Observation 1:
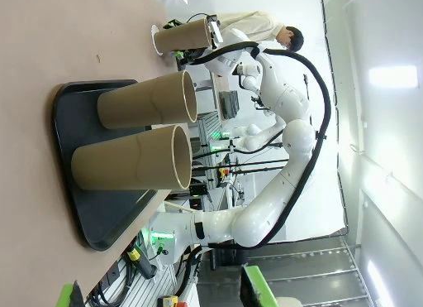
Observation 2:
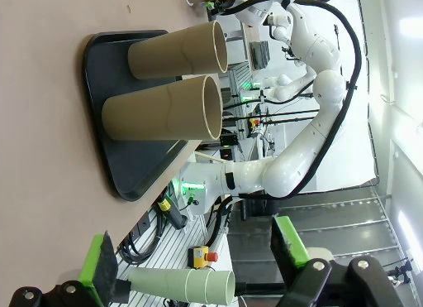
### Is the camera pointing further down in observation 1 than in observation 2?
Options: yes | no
no

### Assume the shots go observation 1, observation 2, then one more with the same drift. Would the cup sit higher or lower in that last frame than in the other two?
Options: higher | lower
higher

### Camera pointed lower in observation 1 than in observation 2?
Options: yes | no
no

